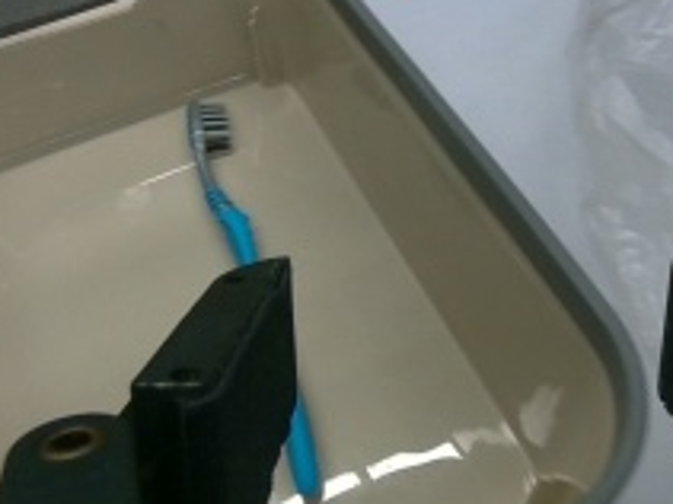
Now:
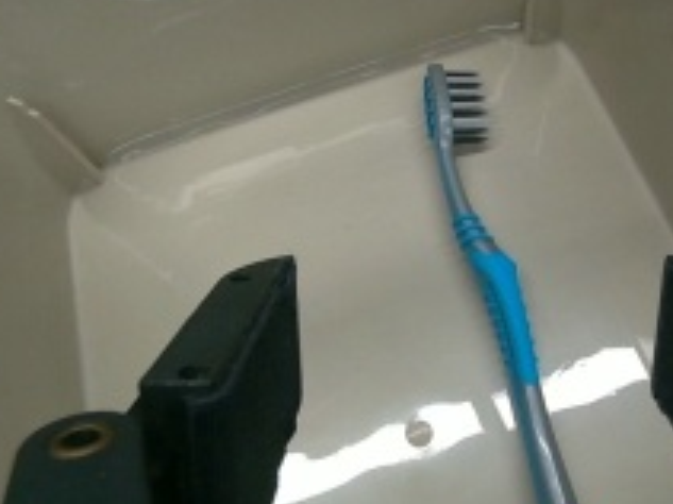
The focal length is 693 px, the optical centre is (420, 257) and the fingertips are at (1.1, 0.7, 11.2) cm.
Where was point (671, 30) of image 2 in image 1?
[351, 76]
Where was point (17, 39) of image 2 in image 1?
out of view
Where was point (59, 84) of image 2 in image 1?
out of view
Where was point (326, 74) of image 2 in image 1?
[118, 115]
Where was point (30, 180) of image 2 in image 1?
out of view
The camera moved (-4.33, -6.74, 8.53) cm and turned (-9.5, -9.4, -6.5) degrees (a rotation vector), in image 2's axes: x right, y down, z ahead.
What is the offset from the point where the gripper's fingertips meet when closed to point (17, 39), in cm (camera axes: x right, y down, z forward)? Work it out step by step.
Same point in image 1: out of view, so can't triangulate
Depth by eye ≈ 18.2 cm
Right of the camera = (x − centre x) × depth / focal length = (17 − 420) × 18.2 / 693 = -10.6 cm
Down from the camera = (y − centre y) × depth / focal length = (39 − 257) × 18.2 / 693 = -5.7 cm
From the fingertips = (right, down, depth) − fingertips = (-10.6, -5.7, 18.2) − (1.1, 0.7, 11.2) = (-11.7, -6.4, 7.0) cm
If I closed now, would that point be between the fingertips? no
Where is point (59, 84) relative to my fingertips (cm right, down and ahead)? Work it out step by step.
Same point in image 1: out of view, so can't triangulate
Depth by eye ≈ 19.7 cm
Right of the camera ≈ -10.4 cm
Down from the camera ≈ -5.0 cm
From the fingertips = (right, down, depth) − fingertips = (-10.4, -5.0, 19.7) − (1.1, 0.7, 11.2) = (-11.5, -5.7, 8.5) cm
If I closed now, would that point be between the fingertips? no
